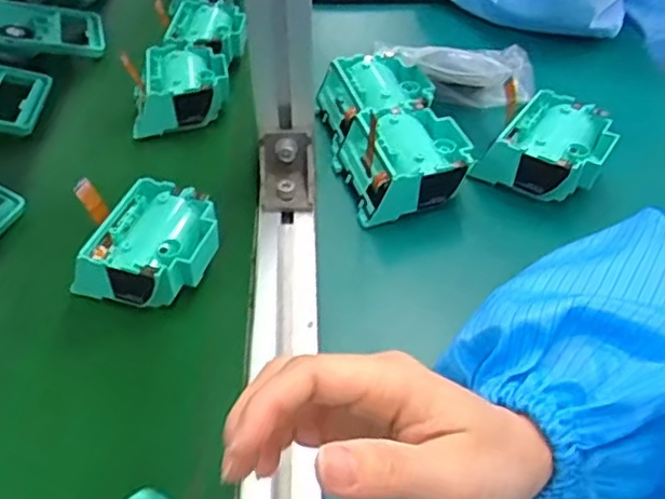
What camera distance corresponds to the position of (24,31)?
0.618 m

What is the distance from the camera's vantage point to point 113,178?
1.574 ft

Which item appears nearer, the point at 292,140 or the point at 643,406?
the point at 643,406

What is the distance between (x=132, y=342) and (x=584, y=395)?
237 millimetres

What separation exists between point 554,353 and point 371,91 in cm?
25.8

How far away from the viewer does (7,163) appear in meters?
0.498

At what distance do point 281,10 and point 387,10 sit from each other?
290 mm

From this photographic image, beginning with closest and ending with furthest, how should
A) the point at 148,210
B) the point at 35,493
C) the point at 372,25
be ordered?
the point at 35,493 → the point at 148,210 → the point at 372,25

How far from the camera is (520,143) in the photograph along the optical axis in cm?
44.9

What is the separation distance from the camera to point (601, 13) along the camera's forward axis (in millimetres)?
570

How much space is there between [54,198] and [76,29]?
24.5cm

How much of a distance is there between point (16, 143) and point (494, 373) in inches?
16.41

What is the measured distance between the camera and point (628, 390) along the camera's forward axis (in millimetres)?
274

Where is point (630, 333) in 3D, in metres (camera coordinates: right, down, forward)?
(0.125, 0.035, 0.289)

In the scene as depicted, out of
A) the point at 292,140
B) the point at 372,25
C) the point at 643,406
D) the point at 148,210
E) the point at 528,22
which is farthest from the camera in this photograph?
the point at 372,25

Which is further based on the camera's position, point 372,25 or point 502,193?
point 372,25

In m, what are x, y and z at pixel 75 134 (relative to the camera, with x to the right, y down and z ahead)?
(-0.212, -0.094, 0.533)

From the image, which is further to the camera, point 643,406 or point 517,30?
point 517,30

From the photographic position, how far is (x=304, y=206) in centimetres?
45.1

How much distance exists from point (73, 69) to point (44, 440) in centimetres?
40.4

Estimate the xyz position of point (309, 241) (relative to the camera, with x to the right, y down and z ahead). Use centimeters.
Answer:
(-1.5, -0.6, 43.3)

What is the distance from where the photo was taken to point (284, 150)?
453 mm

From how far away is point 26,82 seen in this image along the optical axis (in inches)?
22.00
